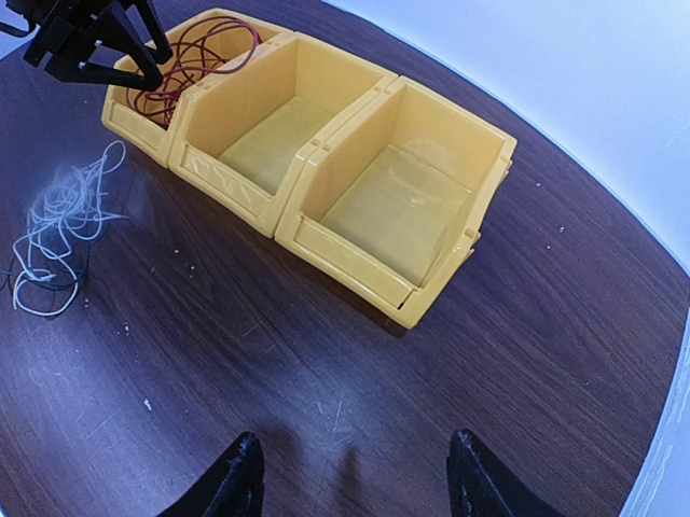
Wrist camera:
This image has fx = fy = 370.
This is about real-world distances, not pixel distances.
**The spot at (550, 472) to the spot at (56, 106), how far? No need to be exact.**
0.67 metres

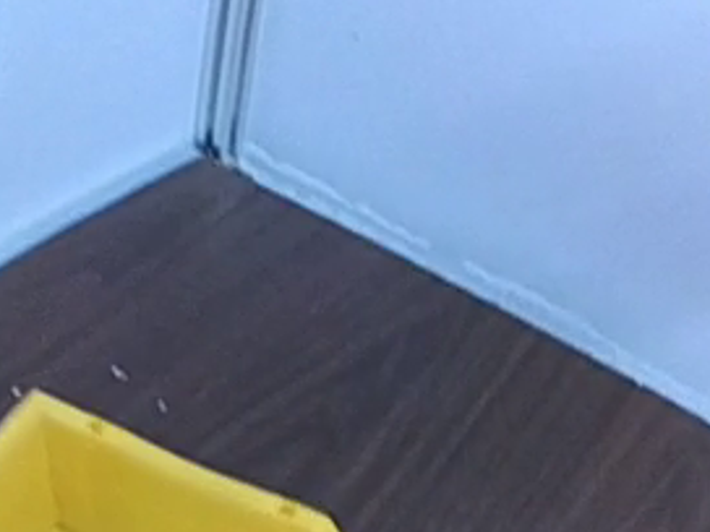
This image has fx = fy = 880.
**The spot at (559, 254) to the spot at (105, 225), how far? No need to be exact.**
0.32 metres

